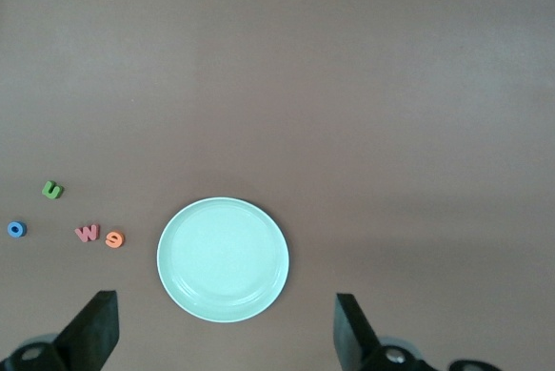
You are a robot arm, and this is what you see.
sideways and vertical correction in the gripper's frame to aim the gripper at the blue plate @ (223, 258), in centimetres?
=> left: 3.2 centimetres, down: 12.8 centimetres
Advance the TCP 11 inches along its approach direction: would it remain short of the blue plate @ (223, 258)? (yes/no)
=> yes
